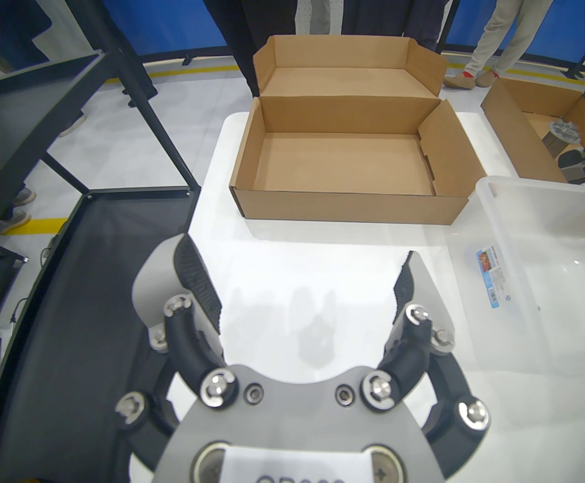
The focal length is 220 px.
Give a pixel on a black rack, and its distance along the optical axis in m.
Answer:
[68, 274], 0.521 m

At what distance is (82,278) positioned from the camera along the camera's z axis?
51.0cm

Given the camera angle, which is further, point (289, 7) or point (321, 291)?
point (289, 7)

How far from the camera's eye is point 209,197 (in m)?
0.345

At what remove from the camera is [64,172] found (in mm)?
558

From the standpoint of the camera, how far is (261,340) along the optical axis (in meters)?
0.246

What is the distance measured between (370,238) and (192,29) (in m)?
2.350

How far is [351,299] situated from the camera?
263 millimetres

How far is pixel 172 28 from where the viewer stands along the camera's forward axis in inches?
63.44

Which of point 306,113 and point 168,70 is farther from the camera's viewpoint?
point 168,70

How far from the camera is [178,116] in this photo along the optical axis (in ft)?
4.801

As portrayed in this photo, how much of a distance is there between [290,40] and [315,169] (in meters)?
0.345

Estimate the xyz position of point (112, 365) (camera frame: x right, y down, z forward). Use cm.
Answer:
(-34.6, 23.6, 40.1)

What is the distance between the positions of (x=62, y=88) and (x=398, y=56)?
0.631m

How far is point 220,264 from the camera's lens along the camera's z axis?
0.956 feet

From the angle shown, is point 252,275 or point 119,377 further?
point 119,377

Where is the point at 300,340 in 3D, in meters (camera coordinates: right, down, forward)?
(0.011, 0.109, 0.244)

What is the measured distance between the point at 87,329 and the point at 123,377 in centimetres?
15.2
